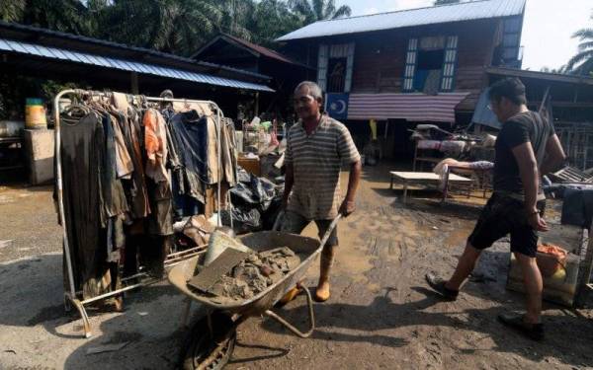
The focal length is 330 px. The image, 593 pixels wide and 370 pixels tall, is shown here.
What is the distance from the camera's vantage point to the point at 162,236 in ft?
10.5

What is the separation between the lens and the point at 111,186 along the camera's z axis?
2697mm

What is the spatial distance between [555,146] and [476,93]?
11.7 m

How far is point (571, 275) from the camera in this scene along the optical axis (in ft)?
10.7

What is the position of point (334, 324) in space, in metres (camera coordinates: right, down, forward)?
(0.34, 1.26, 2.95)

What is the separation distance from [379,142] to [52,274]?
14475 mm

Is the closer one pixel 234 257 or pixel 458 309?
pixel 234 257

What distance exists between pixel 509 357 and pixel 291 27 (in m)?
28.1

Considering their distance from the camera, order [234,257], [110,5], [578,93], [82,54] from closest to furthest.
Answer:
[234,257], [82,54], [578,93], [110,5]

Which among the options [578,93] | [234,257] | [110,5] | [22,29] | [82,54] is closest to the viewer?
[234,257]

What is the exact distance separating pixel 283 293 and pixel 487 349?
5.78 ft

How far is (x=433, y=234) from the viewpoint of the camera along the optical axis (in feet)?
18.3

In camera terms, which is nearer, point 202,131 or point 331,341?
point 331,341

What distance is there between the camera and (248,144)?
1062 centimetres

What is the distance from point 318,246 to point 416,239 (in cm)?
311

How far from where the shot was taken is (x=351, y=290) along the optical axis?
3.58 m

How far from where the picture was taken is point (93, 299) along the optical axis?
2822 mm

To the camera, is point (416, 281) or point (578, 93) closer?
point (416, 281)

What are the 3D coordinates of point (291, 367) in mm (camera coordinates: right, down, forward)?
(-40, 1362, 2434)

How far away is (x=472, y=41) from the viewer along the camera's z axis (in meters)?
13.3

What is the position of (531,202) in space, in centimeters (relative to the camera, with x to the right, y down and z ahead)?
(184, 14, 256)

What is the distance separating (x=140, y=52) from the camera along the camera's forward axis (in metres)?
9.29

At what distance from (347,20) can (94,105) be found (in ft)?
57.8
